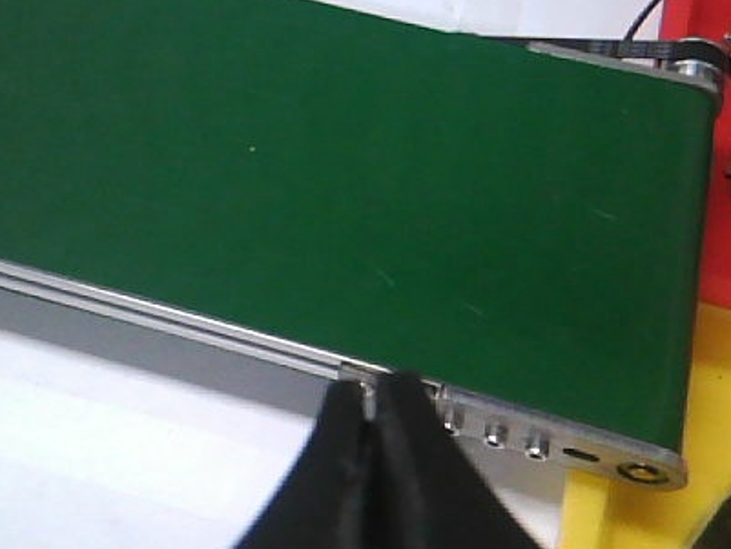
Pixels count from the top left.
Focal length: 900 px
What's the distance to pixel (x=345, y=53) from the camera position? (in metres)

0.356 m.

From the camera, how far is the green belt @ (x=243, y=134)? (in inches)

13.3 in.

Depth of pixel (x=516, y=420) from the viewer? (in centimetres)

29.0 cm.

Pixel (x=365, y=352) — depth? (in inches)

11.7 in.

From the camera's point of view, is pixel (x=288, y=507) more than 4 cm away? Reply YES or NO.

YES.

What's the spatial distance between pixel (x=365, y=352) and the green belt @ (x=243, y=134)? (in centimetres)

10.0 cm.

